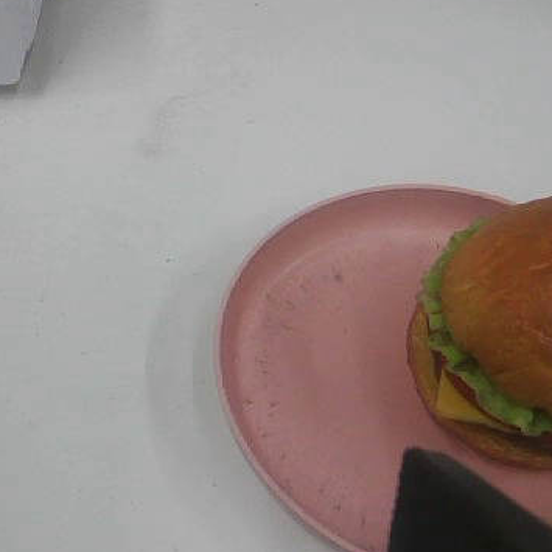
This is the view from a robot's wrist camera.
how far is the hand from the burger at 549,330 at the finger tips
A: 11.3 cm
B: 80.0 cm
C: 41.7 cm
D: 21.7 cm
D
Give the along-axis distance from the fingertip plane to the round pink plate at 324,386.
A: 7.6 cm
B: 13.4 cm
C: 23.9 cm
C
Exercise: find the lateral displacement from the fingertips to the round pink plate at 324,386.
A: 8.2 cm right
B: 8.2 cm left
A
